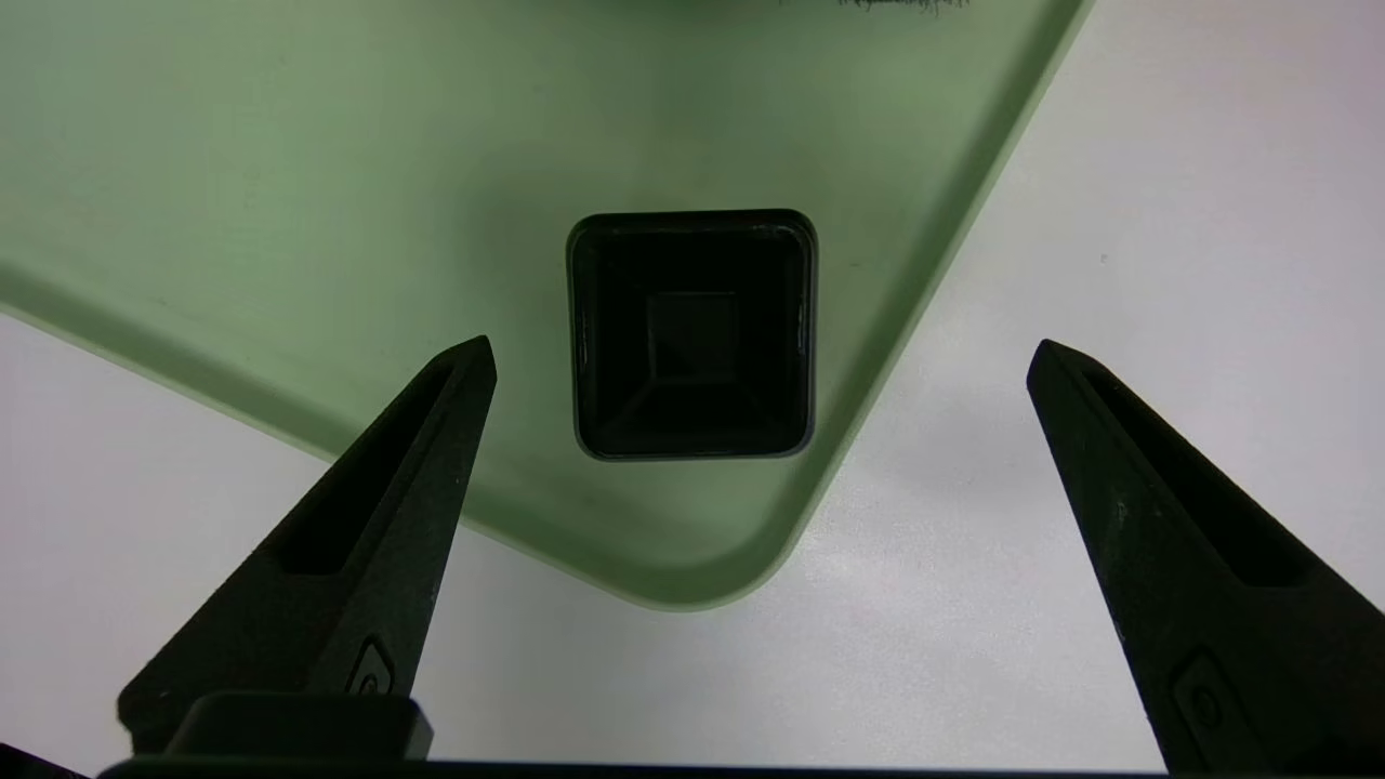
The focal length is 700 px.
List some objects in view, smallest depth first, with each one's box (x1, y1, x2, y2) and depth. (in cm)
black square container: [567, 210, 817, 460]; 11.6 cm
green plastic tray: [0, 0, 1086, 608]; 18.7 cm

